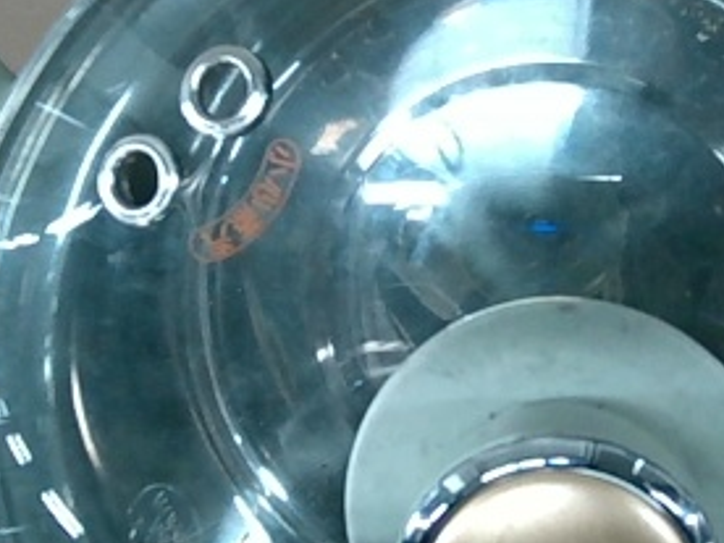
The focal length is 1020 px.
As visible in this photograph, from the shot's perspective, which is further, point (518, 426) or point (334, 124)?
point (334, 124)

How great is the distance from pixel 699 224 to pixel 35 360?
16.2cm

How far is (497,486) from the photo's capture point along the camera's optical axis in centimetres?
13.9

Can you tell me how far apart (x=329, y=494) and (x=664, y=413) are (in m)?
0.131

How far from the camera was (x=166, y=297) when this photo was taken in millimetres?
239

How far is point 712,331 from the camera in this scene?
0.868 feet

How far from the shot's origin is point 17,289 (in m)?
0.215

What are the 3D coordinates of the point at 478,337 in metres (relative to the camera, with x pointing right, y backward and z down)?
(0.018, -0.157, 0.010)

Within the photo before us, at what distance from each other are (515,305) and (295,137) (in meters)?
0.097

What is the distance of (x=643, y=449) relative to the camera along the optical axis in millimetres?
141

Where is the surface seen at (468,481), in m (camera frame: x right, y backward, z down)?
(0.015, -0.141, 0.029)

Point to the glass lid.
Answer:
(578,258)

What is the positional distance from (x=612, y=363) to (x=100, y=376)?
0.123 meters

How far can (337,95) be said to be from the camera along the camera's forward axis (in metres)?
0.238

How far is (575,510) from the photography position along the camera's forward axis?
135 millimetres

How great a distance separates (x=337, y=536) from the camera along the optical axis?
0.266 m

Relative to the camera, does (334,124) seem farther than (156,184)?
Yes

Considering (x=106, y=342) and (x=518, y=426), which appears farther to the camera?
(x=106, y=342)
